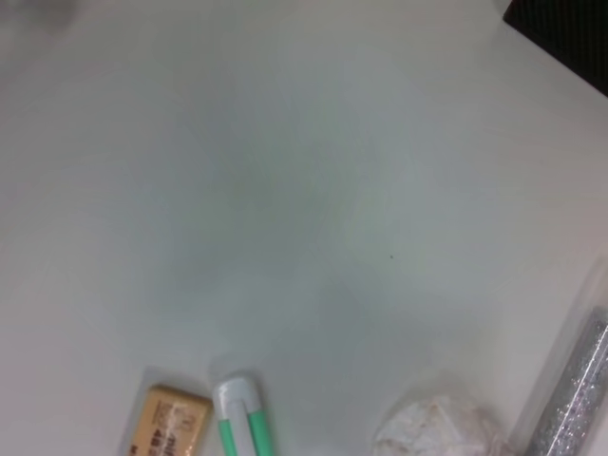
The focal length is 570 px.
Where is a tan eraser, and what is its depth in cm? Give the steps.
Pixel: (170, 428)
Endpoints: (139, 417), (200, 438)
Apparent span = sqrt((200 - 139)^2 + (438 - 417)^2) = 65 px
Actual span ≈ 2.2 cm
Depth = focal length * actual span / apparent span = 570 * 2.2 / 65 = 19.3 cm
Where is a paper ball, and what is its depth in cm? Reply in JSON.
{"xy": [437, 428], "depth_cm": 19.6}
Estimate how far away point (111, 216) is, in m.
0.22
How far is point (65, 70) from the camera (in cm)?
22.5
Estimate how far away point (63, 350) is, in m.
0.21
